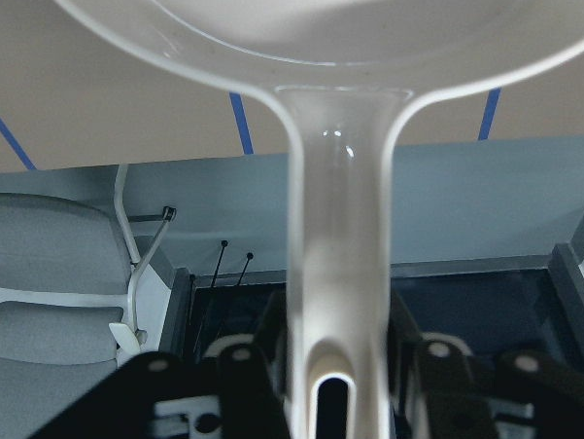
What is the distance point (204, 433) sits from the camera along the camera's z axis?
10.0cm

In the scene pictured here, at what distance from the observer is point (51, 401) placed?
121.8 cm

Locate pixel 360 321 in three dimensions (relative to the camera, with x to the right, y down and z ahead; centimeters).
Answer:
(2.0, 3.1, 13.5)

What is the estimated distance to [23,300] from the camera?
134.2 centimetres

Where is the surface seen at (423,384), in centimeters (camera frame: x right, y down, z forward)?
(2.8, 3.4, 9.4)

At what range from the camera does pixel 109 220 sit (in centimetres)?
112.4

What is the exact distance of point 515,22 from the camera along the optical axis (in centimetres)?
15.7

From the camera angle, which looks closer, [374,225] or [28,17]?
[374,225]

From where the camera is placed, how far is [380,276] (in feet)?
0.45

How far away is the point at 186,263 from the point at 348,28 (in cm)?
168.9

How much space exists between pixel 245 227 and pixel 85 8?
59.27 inches

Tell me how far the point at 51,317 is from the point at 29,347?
3.80 inches

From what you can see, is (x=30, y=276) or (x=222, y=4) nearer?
(x=222, y=4)

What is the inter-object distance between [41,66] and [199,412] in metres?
0.38

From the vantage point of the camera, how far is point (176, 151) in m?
0.44

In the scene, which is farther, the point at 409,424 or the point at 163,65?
the point at 163,65

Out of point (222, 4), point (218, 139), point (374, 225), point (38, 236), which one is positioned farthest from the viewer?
point (38, 236)

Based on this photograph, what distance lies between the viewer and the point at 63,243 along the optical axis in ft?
3.75

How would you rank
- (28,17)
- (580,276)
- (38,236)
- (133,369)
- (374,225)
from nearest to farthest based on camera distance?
1. (133,369)
2. (374,225)
3. (28,17)
4. (38,236)
5. (580,276)

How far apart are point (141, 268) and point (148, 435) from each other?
1.25 meters

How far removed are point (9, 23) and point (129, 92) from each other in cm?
10.0

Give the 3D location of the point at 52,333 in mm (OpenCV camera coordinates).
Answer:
(-668, 318, 1266)

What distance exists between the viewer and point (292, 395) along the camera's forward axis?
0.438ft
